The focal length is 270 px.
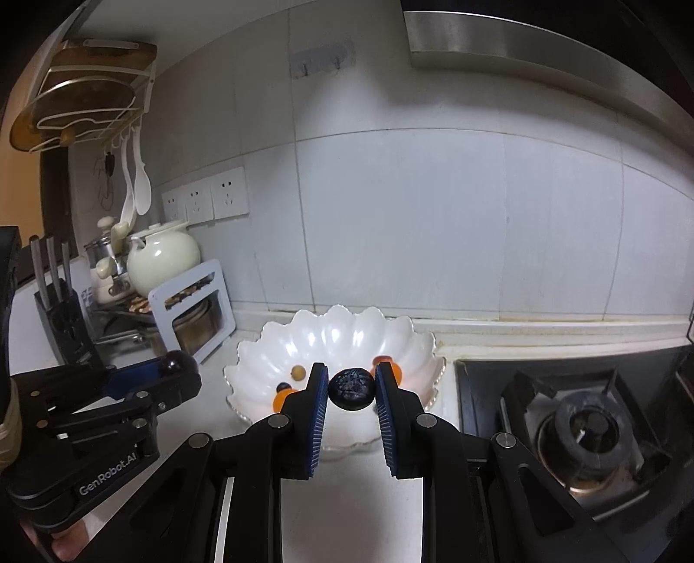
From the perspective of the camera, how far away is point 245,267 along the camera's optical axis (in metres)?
0.51

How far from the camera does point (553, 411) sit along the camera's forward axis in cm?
25.4

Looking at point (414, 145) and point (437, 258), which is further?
point (437, 258)

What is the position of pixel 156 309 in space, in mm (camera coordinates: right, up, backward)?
(-298, -19, -331)

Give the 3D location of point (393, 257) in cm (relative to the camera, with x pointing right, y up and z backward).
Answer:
(6.9, 6.6, -42.7)

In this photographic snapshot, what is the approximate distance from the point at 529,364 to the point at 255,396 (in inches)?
16.49

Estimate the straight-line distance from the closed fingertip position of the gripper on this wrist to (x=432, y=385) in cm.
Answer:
19.1

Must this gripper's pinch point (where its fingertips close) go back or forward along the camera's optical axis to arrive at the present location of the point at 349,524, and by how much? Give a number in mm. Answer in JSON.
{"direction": "forward", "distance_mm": 57}

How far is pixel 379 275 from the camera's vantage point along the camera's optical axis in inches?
17.56

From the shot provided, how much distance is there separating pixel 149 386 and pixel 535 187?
497mm

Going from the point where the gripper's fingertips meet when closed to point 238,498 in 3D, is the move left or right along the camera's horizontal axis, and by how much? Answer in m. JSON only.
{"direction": "left", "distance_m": 0.027}

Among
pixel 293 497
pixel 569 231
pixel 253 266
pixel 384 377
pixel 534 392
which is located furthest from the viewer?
pixel 253 266

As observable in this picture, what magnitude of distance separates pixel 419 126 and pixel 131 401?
1.444ft

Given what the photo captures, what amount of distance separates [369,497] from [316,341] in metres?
0.27

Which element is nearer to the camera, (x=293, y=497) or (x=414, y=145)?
(x=293, y=497)

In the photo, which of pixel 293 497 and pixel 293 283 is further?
pixel 293 283

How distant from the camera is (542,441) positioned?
0.22m

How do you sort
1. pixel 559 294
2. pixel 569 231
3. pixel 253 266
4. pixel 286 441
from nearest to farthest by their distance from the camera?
pixel 286 441 → pixel 569 231 → pixel 559 294 → pixel 253 266

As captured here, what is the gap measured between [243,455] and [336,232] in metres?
0.40

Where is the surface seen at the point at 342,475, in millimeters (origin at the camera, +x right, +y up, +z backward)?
(-9, -192, -242)

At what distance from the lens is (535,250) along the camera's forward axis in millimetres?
356

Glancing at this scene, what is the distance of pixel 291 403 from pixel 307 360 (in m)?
0.34

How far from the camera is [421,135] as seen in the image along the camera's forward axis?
334mm

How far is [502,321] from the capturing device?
42.1 cm

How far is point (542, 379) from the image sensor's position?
25.3 cm

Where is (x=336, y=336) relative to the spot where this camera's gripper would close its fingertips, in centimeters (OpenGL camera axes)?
(-2.5, -2.8, -31.6)

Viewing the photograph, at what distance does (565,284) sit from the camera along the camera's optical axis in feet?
1.19
